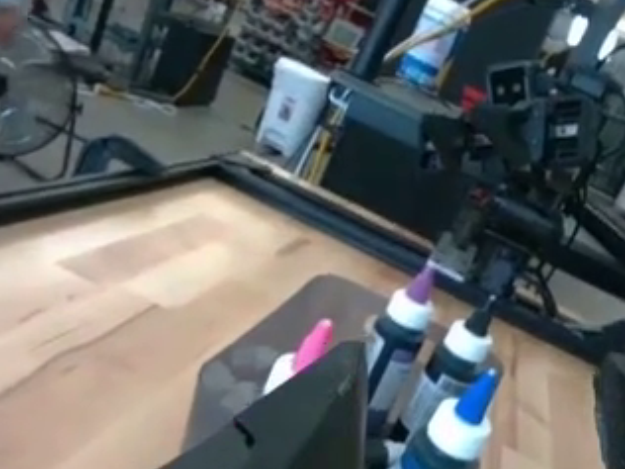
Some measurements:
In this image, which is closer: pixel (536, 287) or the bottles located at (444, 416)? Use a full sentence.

Comparing pixel (536, 287) and the bottles located at (444, 416), the smaller distance from the camera belongs to the bottles located at (444, 416).

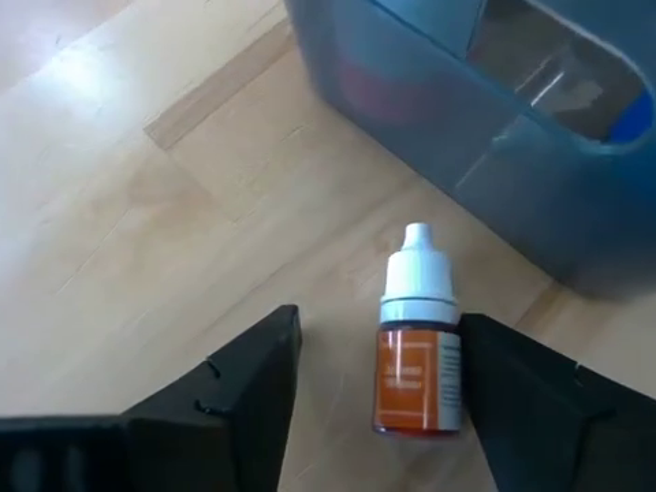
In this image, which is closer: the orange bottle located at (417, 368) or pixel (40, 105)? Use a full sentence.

Comparing the orange bottle located at (417, 368) and pixel (40, 105), the smaller distance from the camera belongs to the orange bottle located at (417, 368).

